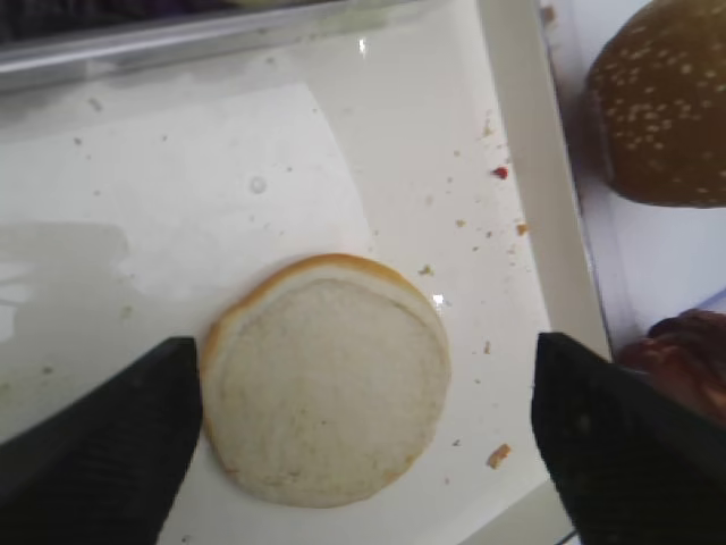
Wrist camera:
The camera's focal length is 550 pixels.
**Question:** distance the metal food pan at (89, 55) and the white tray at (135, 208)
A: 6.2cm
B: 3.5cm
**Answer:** A

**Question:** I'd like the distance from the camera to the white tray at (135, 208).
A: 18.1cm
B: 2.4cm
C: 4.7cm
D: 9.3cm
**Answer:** A

